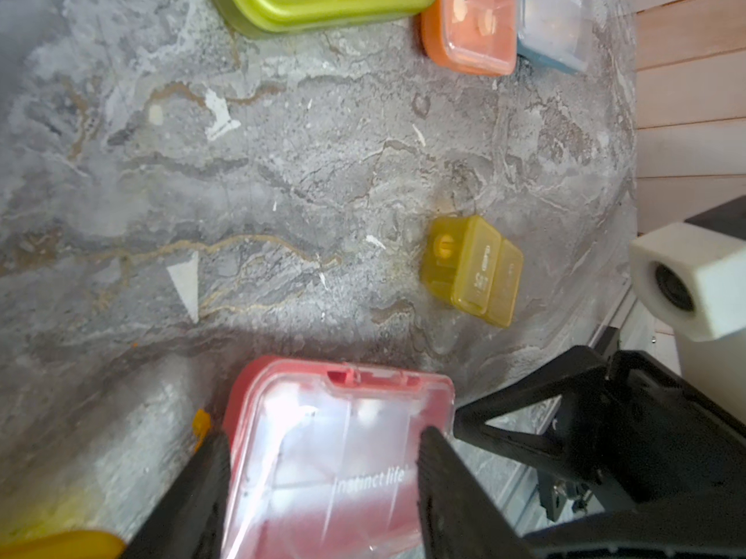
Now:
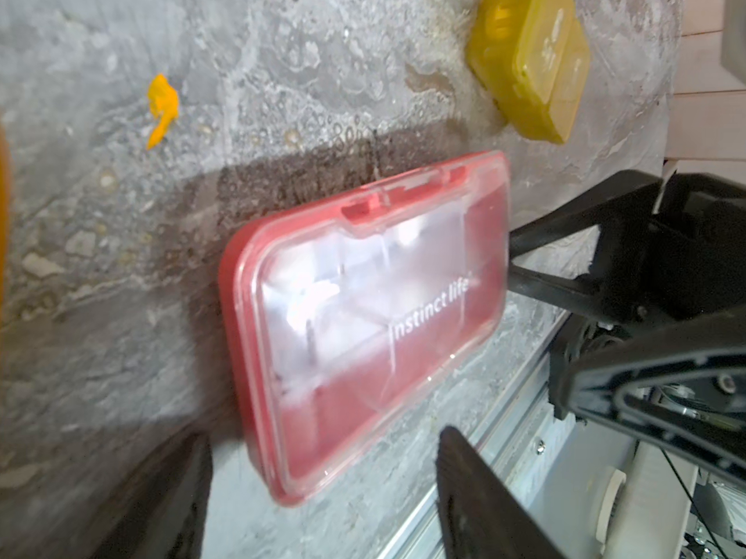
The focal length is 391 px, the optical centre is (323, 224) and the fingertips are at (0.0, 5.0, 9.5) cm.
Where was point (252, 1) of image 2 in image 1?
[256, 333]
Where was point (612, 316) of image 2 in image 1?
[576, 474]
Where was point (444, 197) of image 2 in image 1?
[400, 394]
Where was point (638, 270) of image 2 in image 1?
[595, 435]
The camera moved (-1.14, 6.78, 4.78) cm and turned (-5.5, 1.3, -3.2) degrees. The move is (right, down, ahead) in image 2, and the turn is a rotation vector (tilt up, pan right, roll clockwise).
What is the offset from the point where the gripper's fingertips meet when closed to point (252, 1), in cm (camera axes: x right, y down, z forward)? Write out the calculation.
Match in image 1: (256, 333)
Lens distortion: small, but non-square pixels can throw off triangulation
Estimated depth: about 8.8 cm
Right of the camera: about -1.6 cm
Down from the camera: about -4.7 cm
From the fingertips = (right, down, depth) - fingertips = (-1.6, -4.7, 8.8) - (0.0, 5.0, 9.5) = (-1.6, -9.7, -0.7) cm
Between the fingers? no
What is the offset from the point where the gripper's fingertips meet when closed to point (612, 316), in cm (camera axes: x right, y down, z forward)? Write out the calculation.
Match in image 1: (576, 474)
Lens distortion: small, but non-square pixels can throw off triangulation
Estimated depth: about 17.4 cm
Right of the camera: about 12.9 cm
Down from the camera: about 3.8 cm
From the fingertips = (right, down, depth) - fingertips = (12.9, 3.8, 17.4) - (0.0, 5.0, 9.5) = (12.9, -1.2, 7.9) cm
Between the fingers? no
